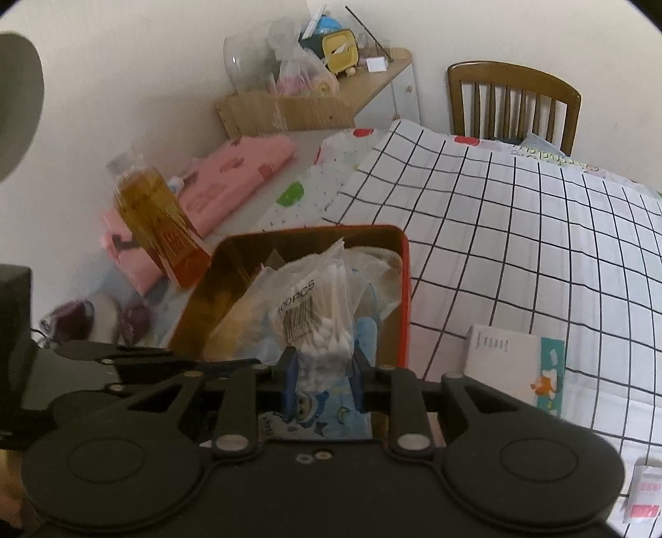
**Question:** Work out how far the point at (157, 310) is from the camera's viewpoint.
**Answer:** 14.0 inches

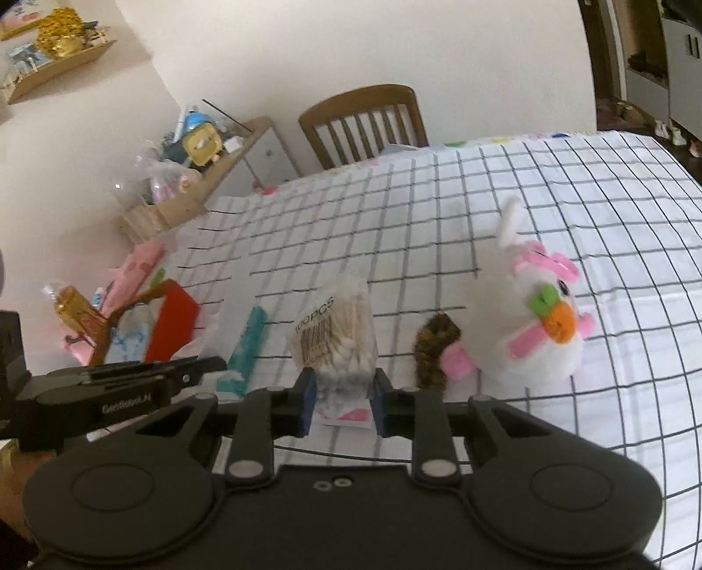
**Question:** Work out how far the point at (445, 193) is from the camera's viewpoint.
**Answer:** 16.5 inches

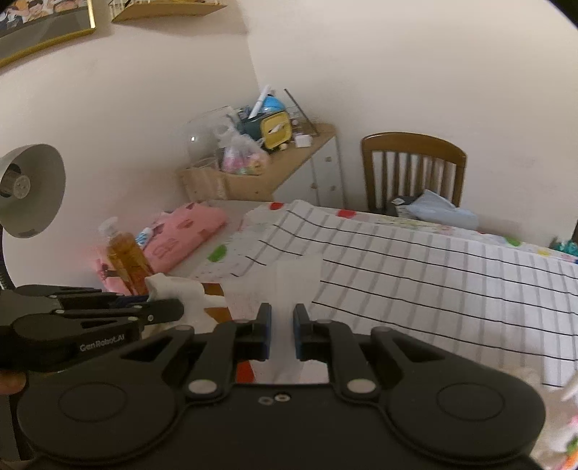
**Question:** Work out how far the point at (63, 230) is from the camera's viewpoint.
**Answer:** 21.3 inches

